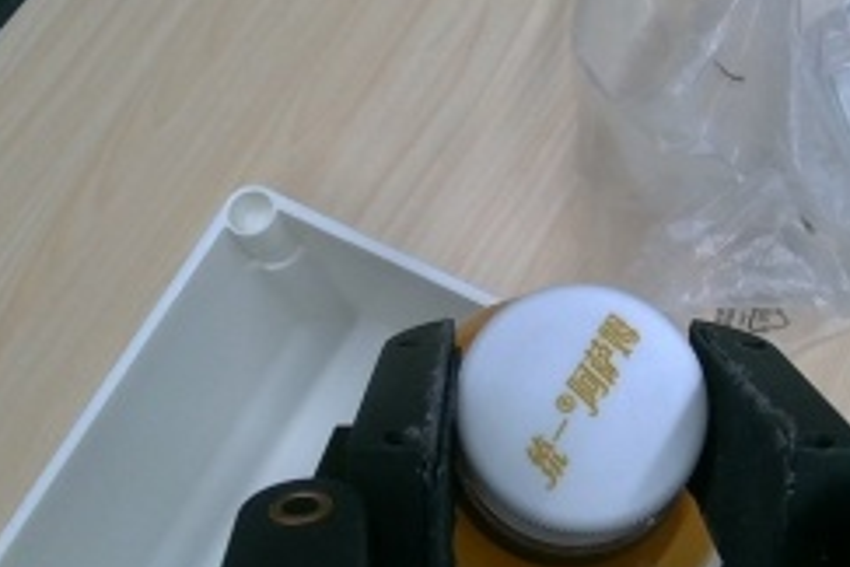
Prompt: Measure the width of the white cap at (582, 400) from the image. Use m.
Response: 0.030 meters

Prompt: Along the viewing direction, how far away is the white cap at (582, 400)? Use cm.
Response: 9.2 centimeters

